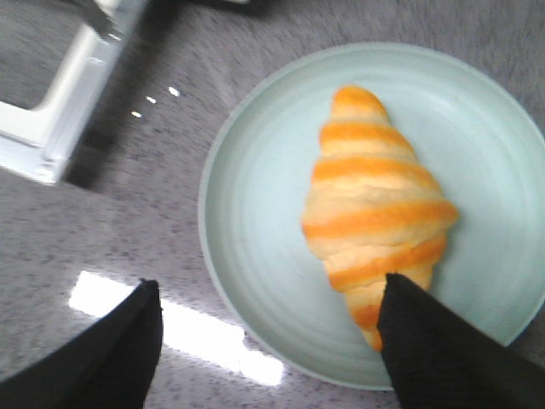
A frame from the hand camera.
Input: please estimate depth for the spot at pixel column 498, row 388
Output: Maybe 2.5 inches.
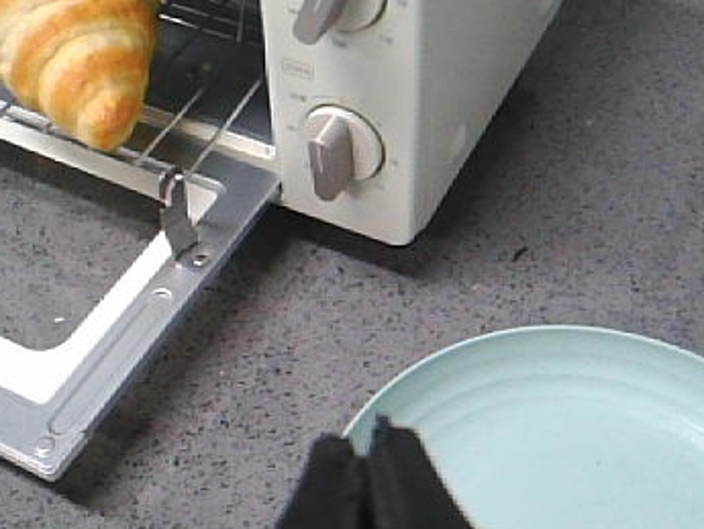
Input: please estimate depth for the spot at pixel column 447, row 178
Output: Maybe 17.2 inches.
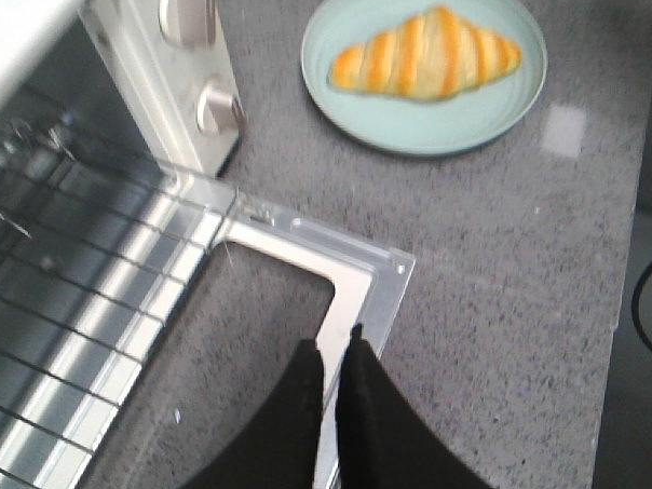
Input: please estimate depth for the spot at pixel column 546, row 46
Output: Maybe 18.5 inches.
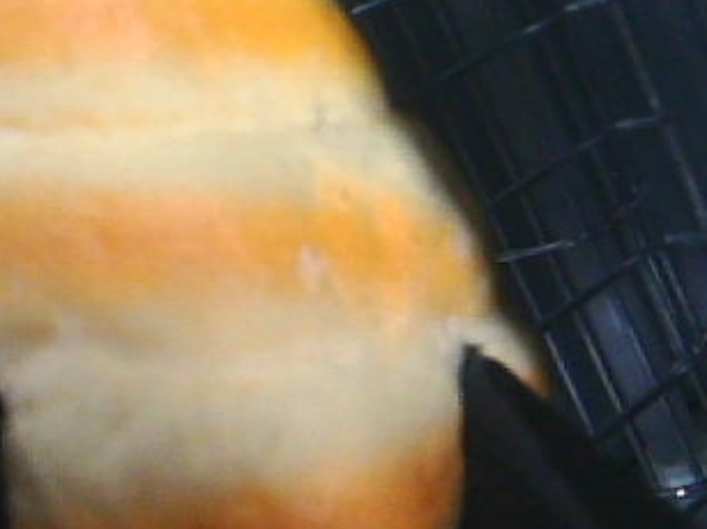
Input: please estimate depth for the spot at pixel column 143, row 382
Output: Maybe 4.0 inches.
